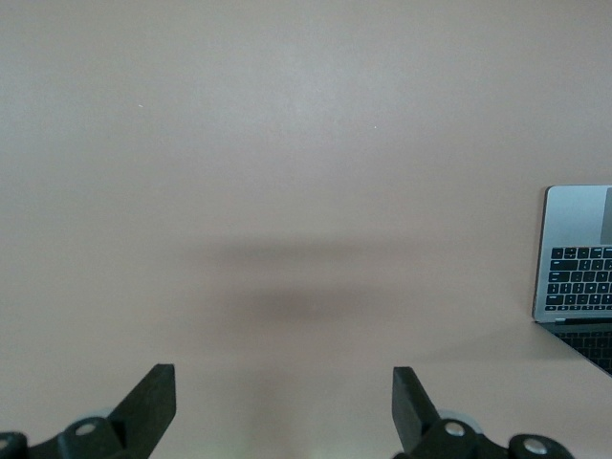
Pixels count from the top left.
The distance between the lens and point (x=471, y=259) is 55.3 centimeters.
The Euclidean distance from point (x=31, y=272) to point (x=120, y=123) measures 26.9 centimeters.
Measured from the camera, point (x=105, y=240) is 54.9 centimeters away.
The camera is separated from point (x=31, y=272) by 55.9 centimeters.
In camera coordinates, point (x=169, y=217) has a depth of 54.2 centimeters.
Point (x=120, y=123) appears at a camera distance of 51.6 centimeters.
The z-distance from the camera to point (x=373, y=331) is 57.6 centimeters.
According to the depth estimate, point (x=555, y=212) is 53.4 centimeters from the camera.
